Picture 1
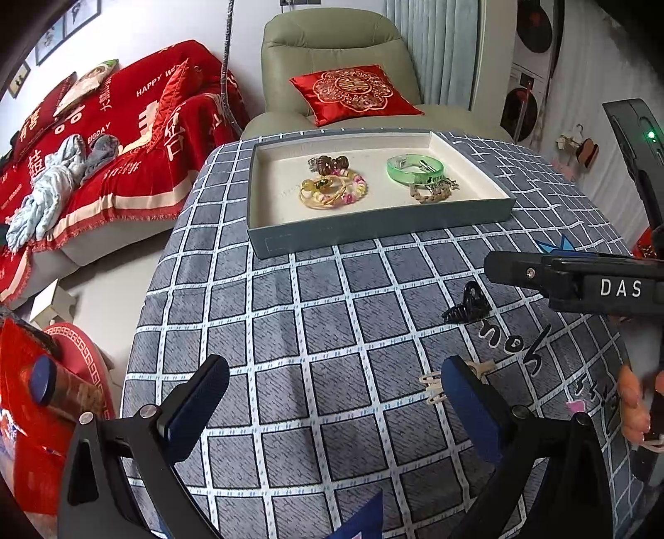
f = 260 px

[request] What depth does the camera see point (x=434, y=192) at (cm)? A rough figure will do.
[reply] 27
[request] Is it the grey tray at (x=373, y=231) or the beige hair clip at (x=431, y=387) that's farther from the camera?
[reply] grey tray
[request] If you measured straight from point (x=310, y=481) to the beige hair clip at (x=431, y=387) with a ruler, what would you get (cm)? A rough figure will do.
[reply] 10
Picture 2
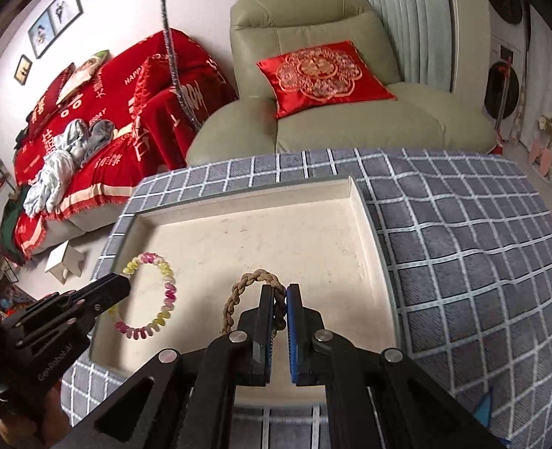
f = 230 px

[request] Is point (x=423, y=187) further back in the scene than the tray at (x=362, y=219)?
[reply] yes
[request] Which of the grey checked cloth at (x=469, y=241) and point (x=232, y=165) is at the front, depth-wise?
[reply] grey checked cloth at (x=469, y=241)
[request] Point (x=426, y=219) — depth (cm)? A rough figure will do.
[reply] 22
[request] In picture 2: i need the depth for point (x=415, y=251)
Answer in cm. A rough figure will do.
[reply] 20
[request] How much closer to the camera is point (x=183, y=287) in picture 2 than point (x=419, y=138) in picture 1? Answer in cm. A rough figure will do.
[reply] 14
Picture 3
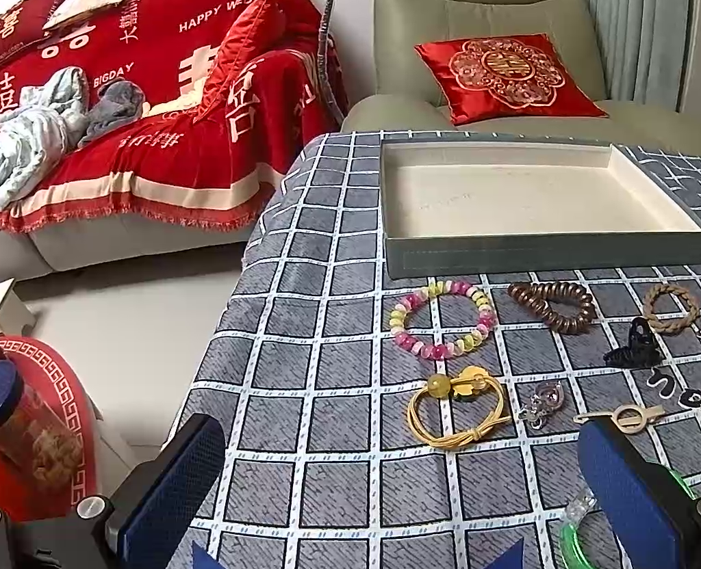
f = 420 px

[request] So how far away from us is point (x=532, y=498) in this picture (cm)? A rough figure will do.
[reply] 17
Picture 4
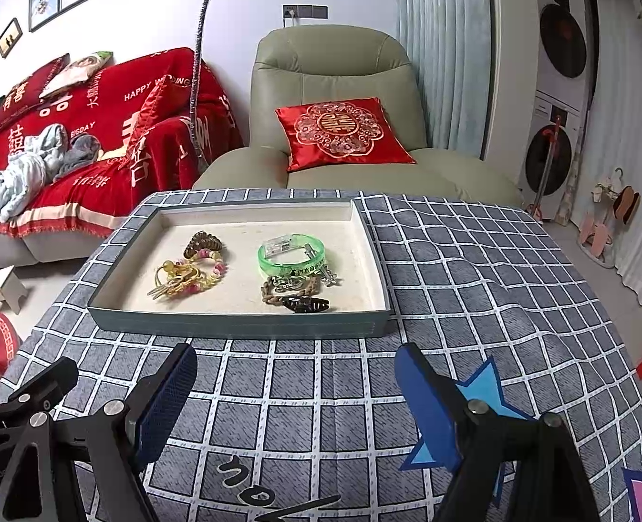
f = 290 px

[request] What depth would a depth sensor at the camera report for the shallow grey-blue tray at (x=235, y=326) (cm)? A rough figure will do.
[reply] 23
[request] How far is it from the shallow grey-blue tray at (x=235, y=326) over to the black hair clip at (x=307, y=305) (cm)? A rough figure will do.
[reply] 7
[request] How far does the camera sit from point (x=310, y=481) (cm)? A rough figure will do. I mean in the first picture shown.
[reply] 12
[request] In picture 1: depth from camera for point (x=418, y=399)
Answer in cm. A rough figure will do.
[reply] 15
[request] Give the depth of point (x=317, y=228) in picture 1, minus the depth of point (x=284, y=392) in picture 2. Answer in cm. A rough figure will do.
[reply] 7
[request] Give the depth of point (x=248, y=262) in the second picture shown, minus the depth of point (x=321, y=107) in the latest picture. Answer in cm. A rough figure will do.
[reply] -77
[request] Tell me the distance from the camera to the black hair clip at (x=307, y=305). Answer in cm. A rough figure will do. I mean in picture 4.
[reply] 26
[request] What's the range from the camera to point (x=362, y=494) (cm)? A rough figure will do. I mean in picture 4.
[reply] 15
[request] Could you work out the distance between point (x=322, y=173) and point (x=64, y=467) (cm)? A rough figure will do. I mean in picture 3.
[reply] 48
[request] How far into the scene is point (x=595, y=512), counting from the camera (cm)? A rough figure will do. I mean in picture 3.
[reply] 16
